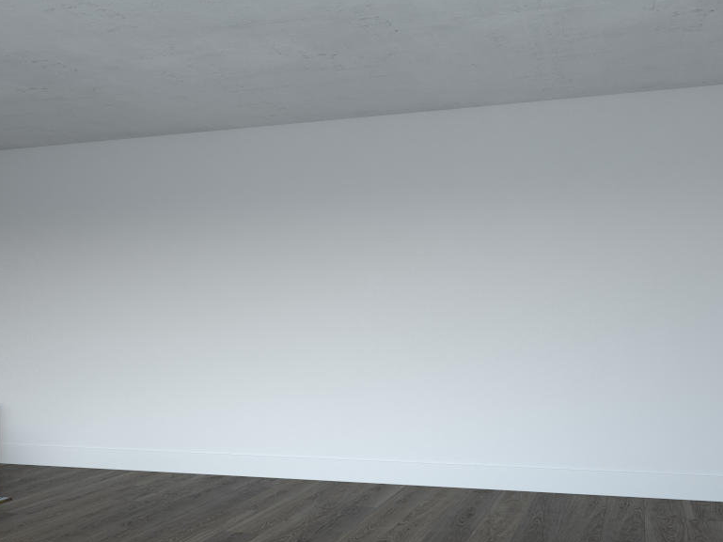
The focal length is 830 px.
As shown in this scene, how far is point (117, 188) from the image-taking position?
822 cm

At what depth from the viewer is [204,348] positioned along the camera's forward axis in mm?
7837

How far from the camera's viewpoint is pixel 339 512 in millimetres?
6201

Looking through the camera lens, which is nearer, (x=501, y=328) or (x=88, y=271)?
(x=501, y=328)

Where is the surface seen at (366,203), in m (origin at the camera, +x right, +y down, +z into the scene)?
(0.04, -0.60, 7.39)

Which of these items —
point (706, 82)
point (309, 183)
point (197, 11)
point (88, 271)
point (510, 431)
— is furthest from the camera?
point (88, 271)

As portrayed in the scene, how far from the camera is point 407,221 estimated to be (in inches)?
286

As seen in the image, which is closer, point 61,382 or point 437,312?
point 437,312

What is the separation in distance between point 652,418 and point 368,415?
236cm

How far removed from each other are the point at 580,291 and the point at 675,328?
2.54ft

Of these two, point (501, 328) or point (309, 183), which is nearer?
point (501, 328)

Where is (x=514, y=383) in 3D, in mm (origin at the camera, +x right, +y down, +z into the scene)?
(1270, 935, 6908)

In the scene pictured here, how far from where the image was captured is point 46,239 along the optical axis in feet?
27.8

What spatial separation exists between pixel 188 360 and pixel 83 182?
2.13m

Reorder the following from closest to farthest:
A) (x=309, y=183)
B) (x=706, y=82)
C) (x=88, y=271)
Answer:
(x=706, y=82) < (x=309, y=183) < (x=88, y=271)

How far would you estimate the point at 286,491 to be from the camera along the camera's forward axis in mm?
6949

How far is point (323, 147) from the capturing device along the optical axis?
7542 millimetres

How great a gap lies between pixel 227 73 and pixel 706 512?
471 cm

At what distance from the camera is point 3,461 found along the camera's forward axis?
8483mm

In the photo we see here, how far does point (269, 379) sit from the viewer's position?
7.61 metres

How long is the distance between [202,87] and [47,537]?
341 cm

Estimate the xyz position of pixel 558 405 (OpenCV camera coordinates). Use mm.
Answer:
(1607, 1094, 6789)

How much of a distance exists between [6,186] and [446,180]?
4.65m
